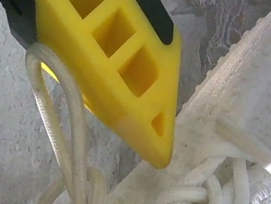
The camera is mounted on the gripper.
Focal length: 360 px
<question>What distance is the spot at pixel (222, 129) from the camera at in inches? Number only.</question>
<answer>4.9</answer>
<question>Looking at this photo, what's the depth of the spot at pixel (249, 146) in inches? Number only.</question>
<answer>4.8</answer>
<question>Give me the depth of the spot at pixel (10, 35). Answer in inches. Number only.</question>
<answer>10.4</answer>
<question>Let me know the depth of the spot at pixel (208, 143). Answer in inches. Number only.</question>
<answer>4.9</answer>
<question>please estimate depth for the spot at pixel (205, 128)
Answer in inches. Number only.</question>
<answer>5.2</answer>
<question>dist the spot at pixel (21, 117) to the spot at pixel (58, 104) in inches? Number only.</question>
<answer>1.2</answer>
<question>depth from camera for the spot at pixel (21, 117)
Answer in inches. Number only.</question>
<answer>9.1</answer>
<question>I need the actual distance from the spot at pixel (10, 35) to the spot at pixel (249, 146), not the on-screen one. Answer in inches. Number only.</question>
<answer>8.0</answer>
